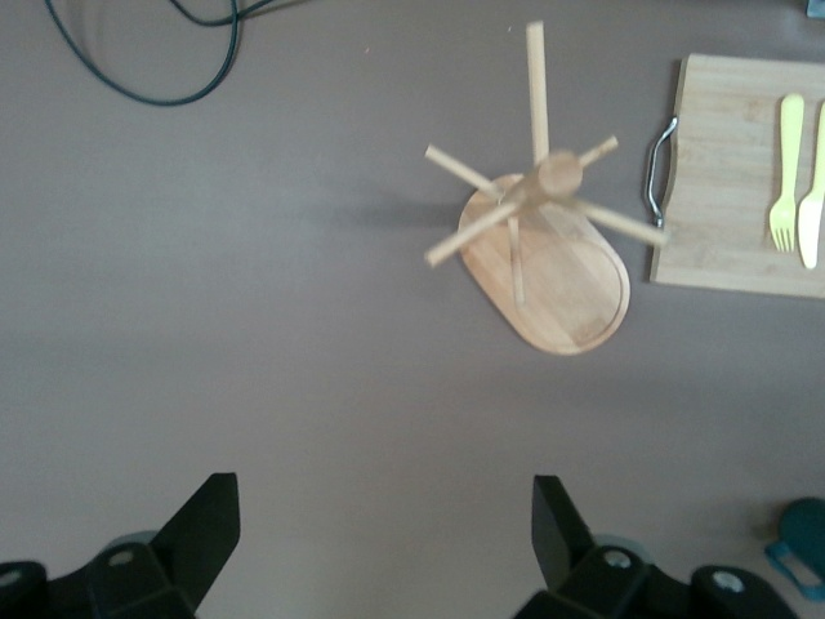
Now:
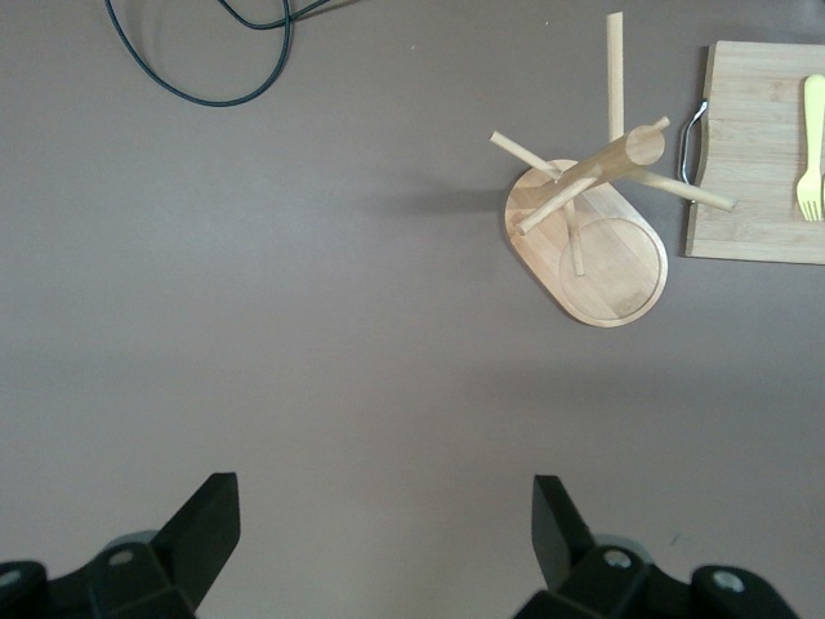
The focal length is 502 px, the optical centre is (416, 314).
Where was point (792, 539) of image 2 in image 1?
hidden
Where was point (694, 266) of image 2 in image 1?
[659, 293]
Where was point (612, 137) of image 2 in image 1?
[536, 161]
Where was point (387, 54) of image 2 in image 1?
[339, 57]
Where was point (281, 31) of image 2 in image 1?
[228, 29]
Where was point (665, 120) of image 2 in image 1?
[613, 141]
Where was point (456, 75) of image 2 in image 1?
[412, 81]
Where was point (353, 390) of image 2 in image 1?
[296, 408]
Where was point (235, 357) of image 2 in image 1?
[174, 369]
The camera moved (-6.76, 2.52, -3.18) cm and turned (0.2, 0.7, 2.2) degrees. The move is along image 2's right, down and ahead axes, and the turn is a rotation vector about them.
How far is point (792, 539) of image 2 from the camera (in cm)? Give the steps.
Same point in image 1: hidden, so can't triangulate
Depth by eye ≈ 62.9 cm
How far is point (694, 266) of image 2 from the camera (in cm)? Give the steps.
Same point in image 1: (659, 293)
Lens distortion: small
With the camera's turn undone = (659, 293) rotated by (-0.2, -0.7, -2.2) degrees = (650, 286)
Shift in x = 650 − 694 = -44 px
Pixels from centre = 650 − 416 = 234 px
Depth = (focal length × move right − pixels from centre × move ahead) / shift = (502 × (-6.76) − 234 × (-3.18)) / (-44) = (-3393.52 − (-744.12)) / (-44) = -2649.4 / (-44) = 60.2 cm
